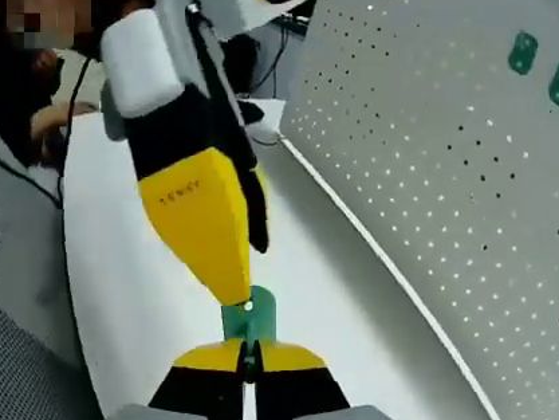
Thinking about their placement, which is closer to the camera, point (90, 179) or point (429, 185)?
point (429, 185)

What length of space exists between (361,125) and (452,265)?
215 mm

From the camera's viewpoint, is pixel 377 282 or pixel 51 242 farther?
pixel 377 282

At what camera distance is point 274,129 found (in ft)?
1.810

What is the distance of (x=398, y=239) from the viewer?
1.146 ft

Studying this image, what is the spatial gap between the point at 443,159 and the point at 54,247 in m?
0.447

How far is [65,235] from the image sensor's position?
0.258 meters

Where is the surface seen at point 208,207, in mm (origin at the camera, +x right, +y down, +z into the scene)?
(-23, -1, 89)

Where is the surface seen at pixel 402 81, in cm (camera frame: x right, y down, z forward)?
(15.2, -15.2, 29.4)

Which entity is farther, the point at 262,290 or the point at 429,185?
the point at 429,185

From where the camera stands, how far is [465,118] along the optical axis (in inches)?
9.47

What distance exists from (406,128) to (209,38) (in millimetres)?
260

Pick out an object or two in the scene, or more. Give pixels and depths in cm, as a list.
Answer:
- pegboard (444, 172): 27.9 cm
- green hook assembly (250, 317): 11.9 cm

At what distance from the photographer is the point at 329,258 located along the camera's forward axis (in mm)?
352

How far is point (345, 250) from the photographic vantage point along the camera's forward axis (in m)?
0.370

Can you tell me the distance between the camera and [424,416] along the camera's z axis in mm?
221

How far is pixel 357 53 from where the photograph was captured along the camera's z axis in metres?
0.337

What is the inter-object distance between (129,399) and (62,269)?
0.163m
